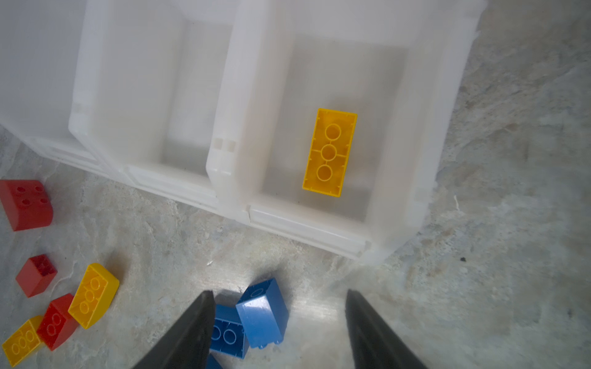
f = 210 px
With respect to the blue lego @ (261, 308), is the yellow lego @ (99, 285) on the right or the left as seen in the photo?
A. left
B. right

A

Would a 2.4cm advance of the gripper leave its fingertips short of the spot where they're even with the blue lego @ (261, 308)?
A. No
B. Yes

B

